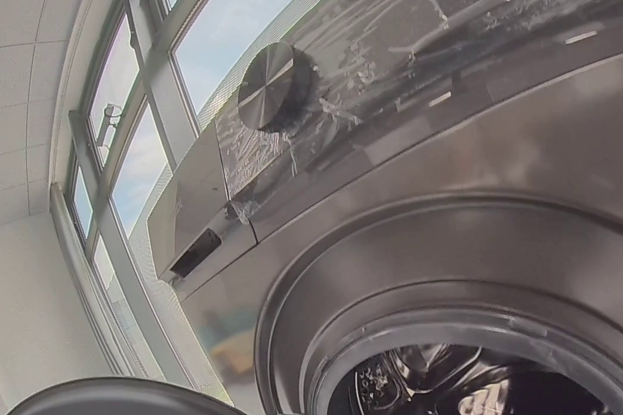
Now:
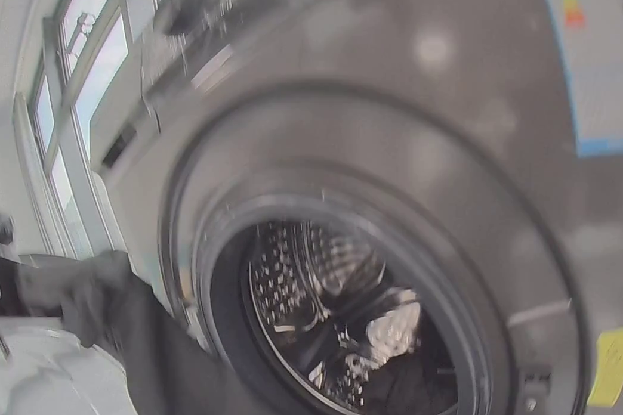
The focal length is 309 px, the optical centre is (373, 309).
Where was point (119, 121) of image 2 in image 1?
[196, 226]
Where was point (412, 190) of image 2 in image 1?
[616, 309]
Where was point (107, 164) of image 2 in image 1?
[180, 272]
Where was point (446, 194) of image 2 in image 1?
out of view
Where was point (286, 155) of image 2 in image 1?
[448, 271]
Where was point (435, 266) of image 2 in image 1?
out of view
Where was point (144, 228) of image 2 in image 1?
[235, 341]
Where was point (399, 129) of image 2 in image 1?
[608, 245]
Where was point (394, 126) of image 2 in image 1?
[602, 241]
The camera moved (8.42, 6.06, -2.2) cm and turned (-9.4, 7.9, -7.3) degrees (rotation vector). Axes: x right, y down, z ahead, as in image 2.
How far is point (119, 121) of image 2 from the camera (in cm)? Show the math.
Same point in image 1: (196, 226)
Lens distortion: too large to triangulate
Estimated depth ≈ 23.9 cm
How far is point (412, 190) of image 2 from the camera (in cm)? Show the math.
Same point in image 1: (616, 309)
Lens distortion: too large to triangulate
Estimated depth ≈ 17.3 cm
